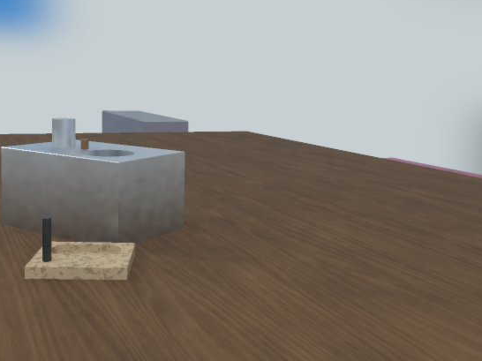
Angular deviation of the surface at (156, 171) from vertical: 0°
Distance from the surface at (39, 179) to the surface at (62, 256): 106 millimeters
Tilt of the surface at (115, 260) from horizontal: 0°
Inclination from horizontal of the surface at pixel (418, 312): 0°
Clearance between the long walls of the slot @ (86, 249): 27 millimeters
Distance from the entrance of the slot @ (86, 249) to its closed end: 6 millimeters
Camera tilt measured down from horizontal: 10°
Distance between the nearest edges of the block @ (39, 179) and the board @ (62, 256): 6 millimeters
